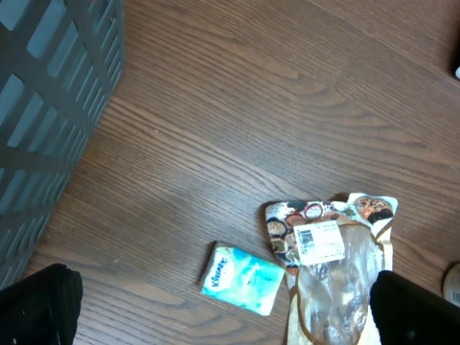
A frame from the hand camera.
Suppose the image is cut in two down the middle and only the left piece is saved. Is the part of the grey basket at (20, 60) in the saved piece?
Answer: Yes.
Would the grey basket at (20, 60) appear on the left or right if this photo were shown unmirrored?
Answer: Left.
